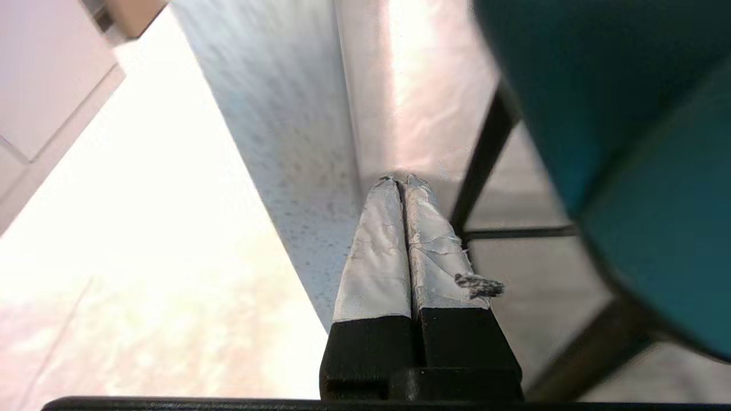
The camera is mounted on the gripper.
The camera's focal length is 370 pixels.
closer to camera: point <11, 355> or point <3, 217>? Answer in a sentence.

Between point <3, 217> and point <11, 355>, the nearer to the camera turns out to be point <11, 355>.

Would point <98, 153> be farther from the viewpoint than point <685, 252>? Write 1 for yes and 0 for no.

1

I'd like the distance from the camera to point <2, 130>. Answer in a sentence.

The estimated depth of point <2, 130> from the camera is 99.6 cm.

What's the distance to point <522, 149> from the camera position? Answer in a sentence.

Point <522, 149> has a depth from the camera of 105.8 cm.

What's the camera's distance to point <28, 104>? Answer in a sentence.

From the viewpoint of this photo, point <28, 104> is 106.5 cm away.

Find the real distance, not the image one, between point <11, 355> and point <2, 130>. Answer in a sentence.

From point <11, 355> to point <2, 130> it is 61.3 cm.

